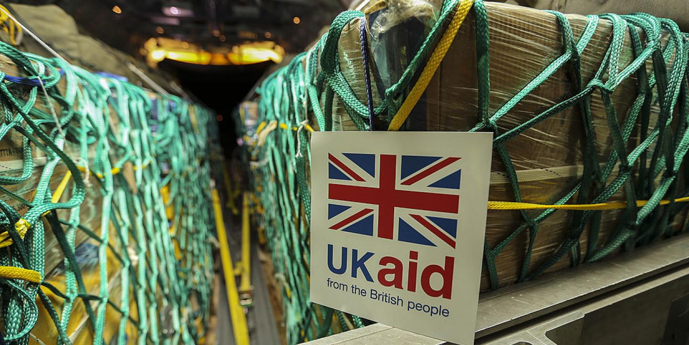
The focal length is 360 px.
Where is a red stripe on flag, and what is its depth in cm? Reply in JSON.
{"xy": [430, 170], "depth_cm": 54.8}
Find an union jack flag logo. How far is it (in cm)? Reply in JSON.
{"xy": [395, 196], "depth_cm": 57.8}
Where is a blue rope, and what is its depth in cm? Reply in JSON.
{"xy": [366, 72], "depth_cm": 57.5}
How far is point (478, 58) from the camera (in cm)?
55.2
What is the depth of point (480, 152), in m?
0.525
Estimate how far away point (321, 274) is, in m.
0.675
